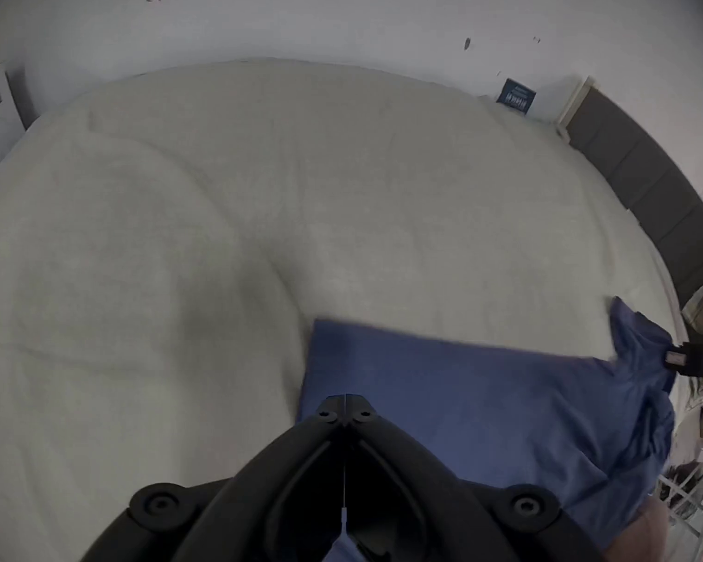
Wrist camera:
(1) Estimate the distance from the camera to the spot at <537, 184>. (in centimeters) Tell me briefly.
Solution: Approximately 42.7 cm.
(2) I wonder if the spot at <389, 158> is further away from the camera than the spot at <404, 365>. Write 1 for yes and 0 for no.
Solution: 1
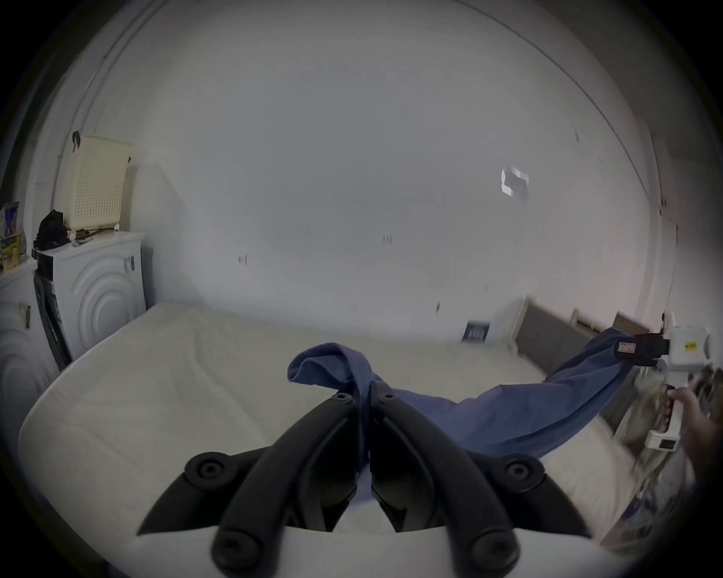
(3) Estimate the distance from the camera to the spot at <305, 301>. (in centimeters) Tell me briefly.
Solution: Approximately 96.5 cm.
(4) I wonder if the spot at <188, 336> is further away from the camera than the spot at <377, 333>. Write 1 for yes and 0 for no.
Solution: 0
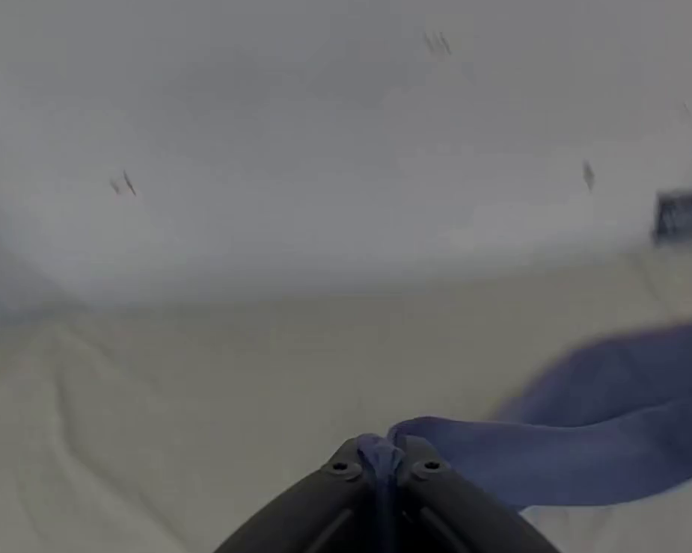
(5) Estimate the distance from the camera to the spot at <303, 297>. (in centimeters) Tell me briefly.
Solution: Approximately 78.7 cm.
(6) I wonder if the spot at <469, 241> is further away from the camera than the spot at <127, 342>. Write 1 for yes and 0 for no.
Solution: 1
